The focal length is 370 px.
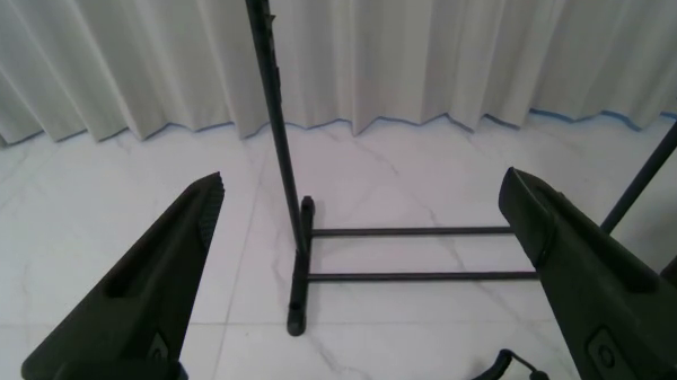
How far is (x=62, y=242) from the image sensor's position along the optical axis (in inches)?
39.68

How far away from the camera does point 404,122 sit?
1.390 m

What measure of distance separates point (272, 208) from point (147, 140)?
64.5 cm

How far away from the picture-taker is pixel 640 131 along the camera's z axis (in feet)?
4.335

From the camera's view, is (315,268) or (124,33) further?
(124,33)

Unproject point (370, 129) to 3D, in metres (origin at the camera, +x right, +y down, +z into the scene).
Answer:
(0.121, -0.228, 1.366)

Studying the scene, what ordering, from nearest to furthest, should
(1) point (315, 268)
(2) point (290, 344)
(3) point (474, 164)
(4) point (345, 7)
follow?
(2) point (290, 344), (1) point (315, 268), (4) point (345, 7), (3) point (474, 164)

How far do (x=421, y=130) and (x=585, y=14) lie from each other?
594 millimetres

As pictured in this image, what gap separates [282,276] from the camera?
908 millimetres

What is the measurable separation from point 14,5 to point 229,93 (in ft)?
2.090

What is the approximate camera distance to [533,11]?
109.1 centimetres

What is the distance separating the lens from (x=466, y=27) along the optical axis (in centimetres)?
114.4

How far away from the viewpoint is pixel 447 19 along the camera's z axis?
111.8cm

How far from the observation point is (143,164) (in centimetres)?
125.8

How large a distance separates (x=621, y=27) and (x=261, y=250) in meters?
1.261

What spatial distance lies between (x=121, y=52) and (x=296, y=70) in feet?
1.873

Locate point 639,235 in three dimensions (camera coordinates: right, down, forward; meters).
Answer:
(0.805, 0.121, 0.974)

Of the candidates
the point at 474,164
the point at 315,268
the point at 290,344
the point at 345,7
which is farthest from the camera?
the point at 474,164

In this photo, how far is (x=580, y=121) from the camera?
137.0cm

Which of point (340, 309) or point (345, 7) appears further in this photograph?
point (345, 7)

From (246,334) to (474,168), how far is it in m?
0.853

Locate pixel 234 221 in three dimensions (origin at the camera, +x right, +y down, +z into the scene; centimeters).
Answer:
(-30.2, 9.2, 105.1)
